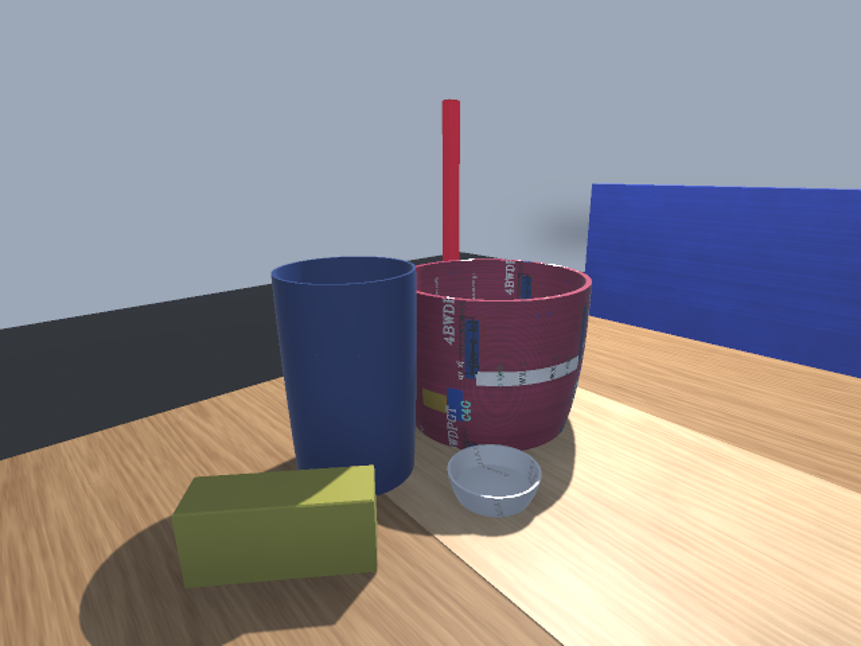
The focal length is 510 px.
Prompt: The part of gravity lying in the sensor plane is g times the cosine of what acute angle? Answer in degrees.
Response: 17 deg

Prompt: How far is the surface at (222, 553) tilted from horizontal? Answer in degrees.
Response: 90 deg

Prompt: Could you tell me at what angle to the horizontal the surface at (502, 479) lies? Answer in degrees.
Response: 0 deg

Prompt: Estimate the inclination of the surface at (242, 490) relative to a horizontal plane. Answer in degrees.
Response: 0 deg

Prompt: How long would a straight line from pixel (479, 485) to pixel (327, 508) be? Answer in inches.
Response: 4 inches

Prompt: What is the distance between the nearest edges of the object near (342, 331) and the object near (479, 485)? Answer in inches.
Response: 1 inch

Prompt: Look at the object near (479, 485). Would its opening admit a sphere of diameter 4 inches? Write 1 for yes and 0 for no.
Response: 0

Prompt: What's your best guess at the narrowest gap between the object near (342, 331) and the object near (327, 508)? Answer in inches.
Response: 1 inch

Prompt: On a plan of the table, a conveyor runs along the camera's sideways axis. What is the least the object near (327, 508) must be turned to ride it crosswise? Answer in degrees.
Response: 84 deg

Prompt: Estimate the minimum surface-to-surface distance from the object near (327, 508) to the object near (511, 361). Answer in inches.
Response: 3 inches

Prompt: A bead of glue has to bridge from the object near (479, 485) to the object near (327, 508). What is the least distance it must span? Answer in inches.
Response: 2 inches

